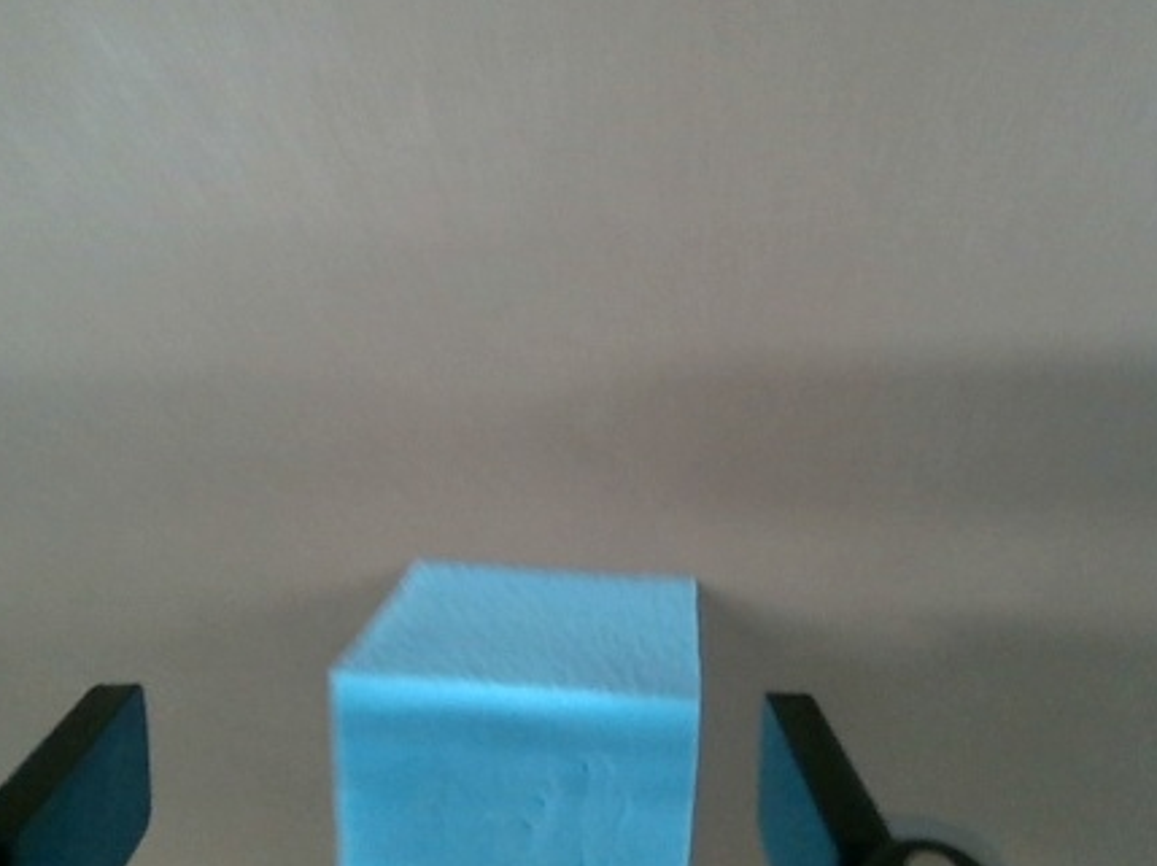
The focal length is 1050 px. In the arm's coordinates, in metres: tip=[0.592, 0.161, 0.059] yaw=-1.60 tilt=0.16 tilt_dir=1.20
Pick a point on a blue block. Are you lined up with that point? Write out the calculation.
Blue block: at (513, 764)
Going straight down, the gripper lands at: (467, 708)
Error right in the image ~ 0.007 m
Error up in the image ~ -0.009 m
Image right, in the arm's axes = (cos(yaw), sin(yaw)) = (cos(-1.60), sin(-1.60)) = (-0.029, -1.000)
Image up, in the arm's axes = (-sin(yaw), cos(yaw)) = (1.000, -0.029)
Move = error right * image right + error up * image up = 0.007 * (-0.029, -1.000) + (-0.009) * (1.000, -0.029) = (-0.009, -0.007) m
Target = tip + move = (0.592, 0.161) + (-0.009, -0.007) = (0.583, 0.154) m
Distance to move = sqrt((-0.009)**2 + (-0.007)**2) = 0.011 m
Lined up (within 0.02 m)? 0.011 < 0.02, so yes
